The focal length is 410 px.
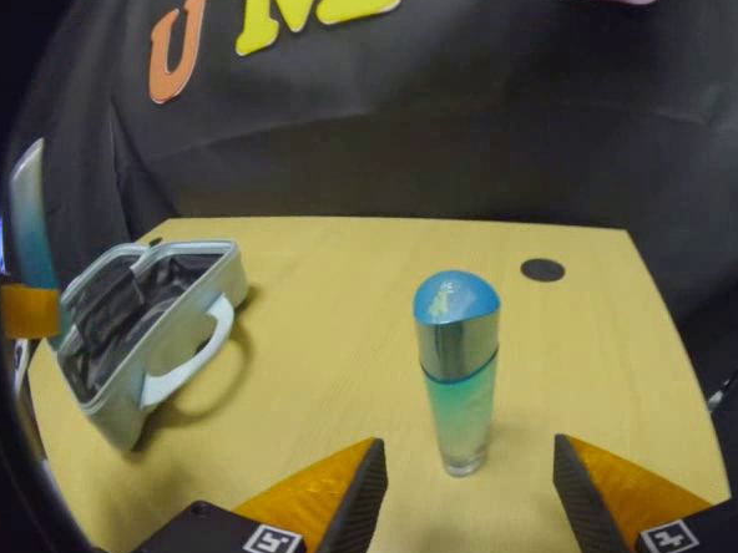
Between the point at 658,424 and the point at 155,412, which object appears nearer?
the point at 658,424

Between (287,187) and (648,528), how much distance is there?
816 millimetres

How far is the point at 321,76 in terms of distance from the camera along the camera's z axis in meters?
0.633

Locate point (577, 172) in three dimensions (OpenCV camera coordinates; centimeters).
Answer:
(32.8, -19.9, 58.1)

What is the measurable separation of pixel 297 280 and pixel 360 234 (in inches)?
6.67

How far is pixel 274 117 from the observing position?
70.8cm

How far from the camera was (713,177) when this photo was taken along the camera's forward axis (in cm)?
48.5

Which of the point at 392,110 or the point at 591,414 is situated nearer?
the point at 591,414

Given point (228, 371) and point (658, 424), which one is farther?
point (228, 371)

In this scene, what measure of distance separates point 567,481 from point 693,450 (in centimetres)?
22.4

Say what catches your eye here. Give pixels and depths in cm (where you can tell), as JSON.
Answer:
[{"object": "tube", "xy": [30, 231]}, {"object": "wooden table", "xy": [333, 311], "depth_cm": 49.1}, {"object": "suitcase", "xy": [152, 336], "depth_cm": 36.6}, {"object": "blue cap", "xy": [458, 300]}]

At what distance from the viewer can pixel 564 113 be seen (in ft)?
1.757

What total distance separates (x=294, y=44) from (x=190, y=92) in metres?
0.274

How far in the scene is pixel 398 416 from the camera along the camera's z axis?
33.0 centimetres

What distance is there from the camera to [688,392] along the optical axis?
269 mm

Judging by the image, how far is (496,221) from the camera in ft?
2.250

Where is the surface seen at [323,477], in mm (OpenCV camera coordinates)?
(-18, 72, 116)

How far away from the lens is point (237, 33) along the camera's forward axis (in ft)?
2.040
